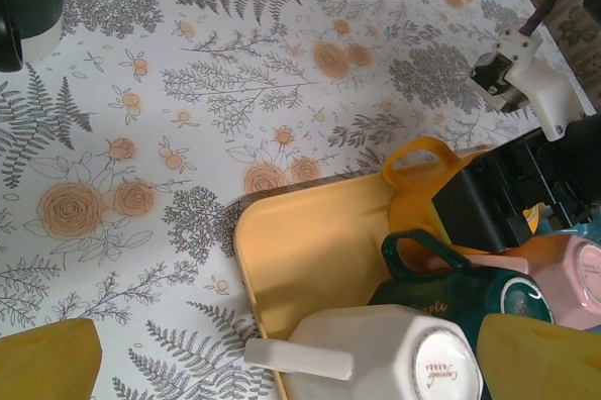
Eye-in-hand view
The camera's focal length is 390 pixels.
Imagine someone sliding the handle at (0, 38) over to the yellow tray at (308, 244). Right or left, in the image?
right
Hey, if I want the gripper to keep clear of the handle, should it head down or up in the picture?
down
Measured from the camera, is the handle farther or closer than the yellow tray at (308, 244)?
closer
